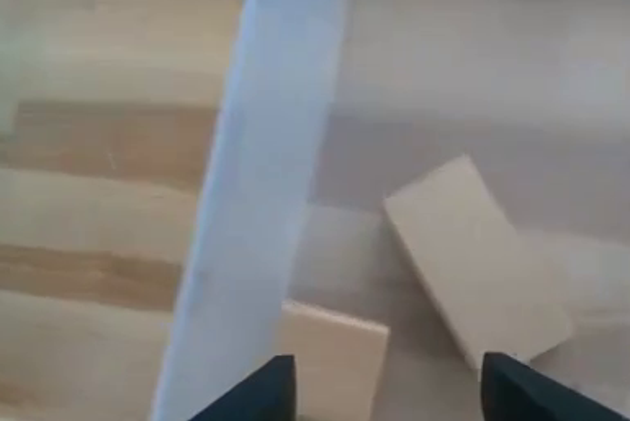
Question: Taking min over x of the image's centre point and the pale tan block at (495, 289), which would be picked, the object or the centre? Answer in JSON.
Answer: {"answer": "the centre"}

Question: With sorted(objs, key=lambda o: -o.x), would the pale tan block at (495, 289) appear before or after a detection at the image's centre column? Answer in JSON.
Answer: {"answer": "before"}

